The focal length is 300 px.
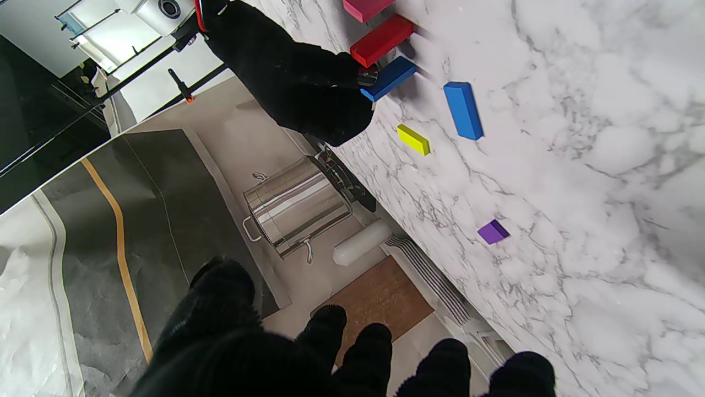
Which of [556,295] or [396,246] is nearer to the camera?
[556,295]

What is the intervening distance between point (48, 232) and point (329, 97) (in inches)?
45.08

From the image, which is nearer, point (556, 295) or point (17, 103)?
point (556, 295)

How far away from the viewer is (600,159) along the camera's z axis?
15.4 centimetres

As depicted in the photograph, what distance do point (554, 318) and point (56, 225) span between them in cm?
129.5

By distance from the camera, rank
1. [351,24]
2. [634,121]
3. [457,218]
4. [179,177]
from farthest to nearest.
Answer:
1. [179,177]
2. [457,218]
3. [351,24]
4. [634,121]

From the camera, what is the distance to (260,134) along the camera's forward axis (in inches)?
40.59

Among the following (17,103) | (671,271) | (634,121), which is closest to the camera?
(634,121)

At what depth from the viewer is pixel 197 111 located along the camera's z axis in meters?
1.05

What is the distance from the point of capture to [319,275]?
2.480 feet

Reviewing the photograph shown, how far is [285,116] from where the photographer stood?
0.859 feet

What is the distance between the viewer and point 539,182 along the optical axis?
0.674 ft

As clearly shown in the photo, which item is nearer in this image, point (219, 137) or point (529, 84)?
point (529, 84)

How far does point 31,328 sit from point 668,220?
1.24 metres

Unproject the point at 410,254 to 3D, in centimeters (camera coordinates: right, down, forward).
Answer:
(15.7, 10.6, 73.3)

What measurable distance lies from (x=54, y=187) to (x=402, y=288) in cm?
118.1

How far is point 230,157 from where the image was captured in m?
1.01

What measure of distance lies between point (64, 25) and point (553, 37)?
19.026ft

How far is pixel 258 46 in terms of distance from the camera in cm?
22.8

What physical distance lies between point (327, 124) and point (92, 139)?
4.78 metres

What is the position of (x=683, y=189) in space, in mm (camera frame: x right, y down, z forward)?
(147, -9, 128)

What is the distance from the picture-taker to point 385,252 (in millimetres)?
753

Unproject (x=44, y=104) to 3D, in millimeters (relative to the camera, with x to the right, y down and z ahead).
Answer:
(-3969, -1399, 3886)
